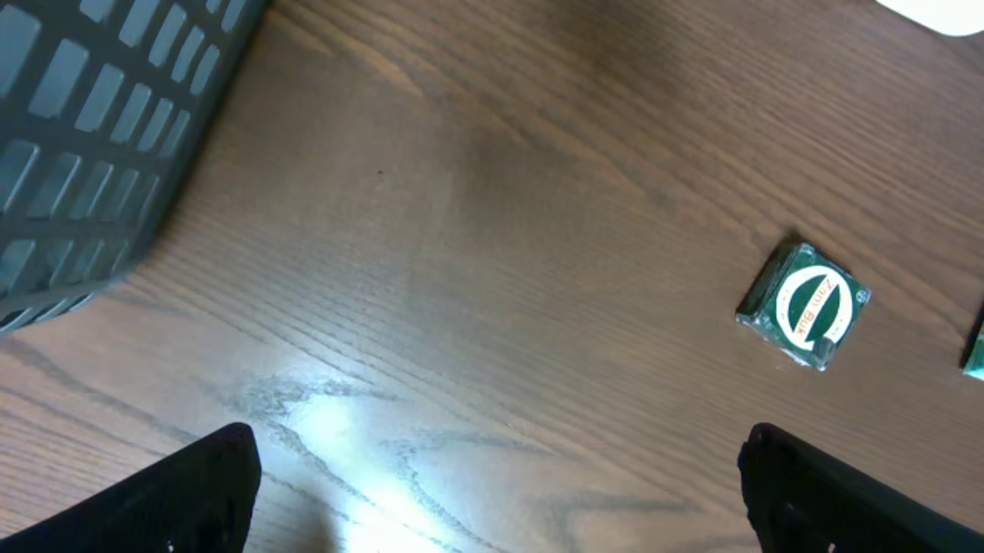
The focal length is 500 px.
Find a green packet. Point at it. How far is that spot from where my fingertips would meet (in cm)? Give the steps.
Where the fingertips would meet: pixel (490, 454), depth ≈ 9.5 cm
Green packet: pixel (804, 301), depth ≈ 32.6 cm
Ahead = object depth - fingertip depth = 32.6 - 9.5 = 23.1 cm
Right of the fingertips ≈ 20.5 cm
Down from the fingertips ≈ -1.8 cm
Total distance = sqrt(ahead^2 + right^2 + down^2) = sqrt(23.1^2 + 20.5^2 + (-1.8)^2) = 30.9 cm
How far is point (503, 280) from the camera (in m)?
0.327
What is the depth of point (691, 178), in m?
0.340
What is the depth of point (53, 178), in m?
0.180
